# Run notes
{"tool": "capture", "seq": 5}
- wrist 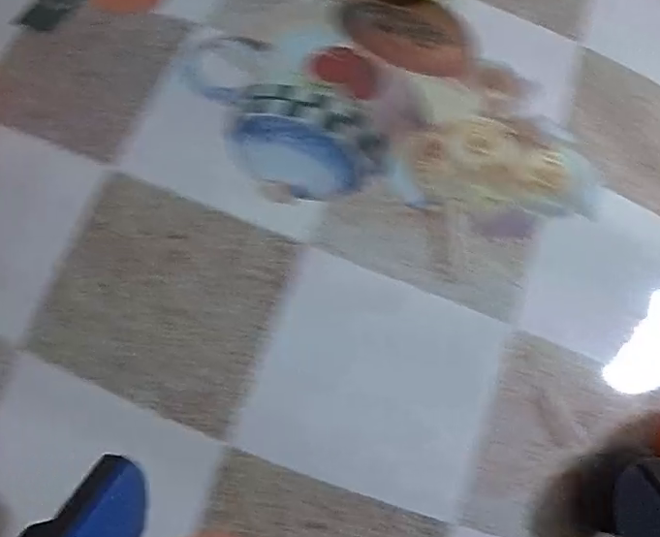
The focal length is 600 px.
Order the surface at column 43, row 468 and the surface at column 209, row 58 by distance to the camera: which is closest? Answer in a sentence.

The nearer one is the surface at column 43, row 468.

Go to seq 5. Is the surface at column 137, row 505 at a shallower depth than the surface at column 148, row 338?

Yes

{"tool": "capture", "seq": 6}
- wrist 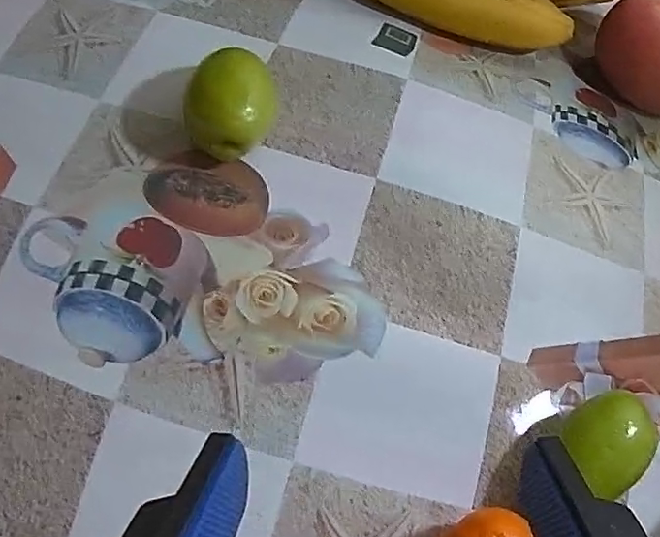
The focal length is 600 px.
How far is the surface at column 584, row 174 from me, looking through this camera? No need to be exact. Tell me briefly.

Looks like 274 mm.

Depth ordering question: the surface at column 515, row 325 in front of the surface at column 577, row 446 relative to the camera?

No

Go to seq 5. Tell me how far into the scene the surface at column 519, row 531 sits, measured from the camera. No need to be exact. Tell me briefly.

Around 155 mm.

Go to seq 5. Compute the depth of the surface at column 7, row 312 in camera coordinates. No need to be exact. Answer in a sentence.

It's 160 mm away.

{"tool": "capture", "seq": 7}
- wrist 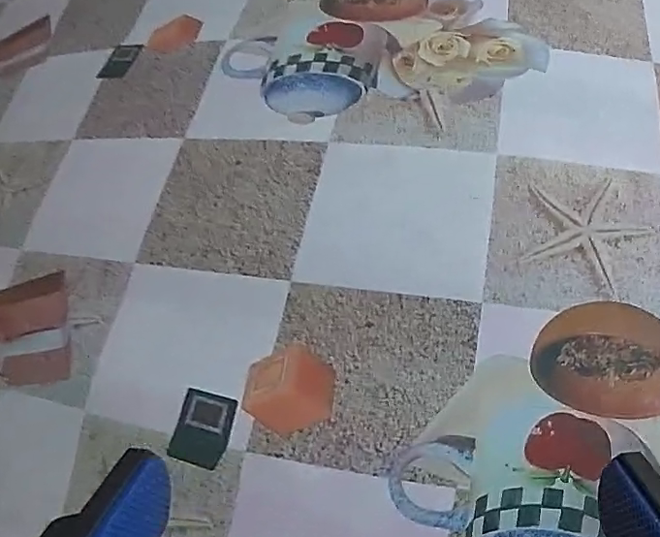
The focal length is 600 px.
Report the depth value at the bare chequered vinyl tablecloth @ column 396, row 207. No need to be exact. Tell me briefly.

217 mm, roughly.

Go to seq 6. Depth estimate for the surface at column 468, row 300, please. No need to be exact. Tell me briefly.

Depth: 236 mm.

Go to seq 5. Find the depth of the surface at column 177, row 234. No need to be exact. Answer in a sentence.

Its depth is about 173 mm.

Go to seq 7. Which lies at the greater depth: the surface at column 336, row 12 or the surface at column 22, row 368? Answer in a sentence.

It's the surface at column 336, row 12.

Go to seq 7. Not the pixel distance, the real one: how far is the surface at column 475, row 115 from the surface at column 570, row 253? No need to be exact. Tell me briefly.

70 mm

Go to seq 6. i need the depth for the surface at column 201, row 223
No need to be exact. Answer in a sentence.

The depth is 236 mm.

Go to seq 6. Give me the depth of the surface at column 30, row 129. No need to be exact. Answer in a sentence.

It's 246 mm away.

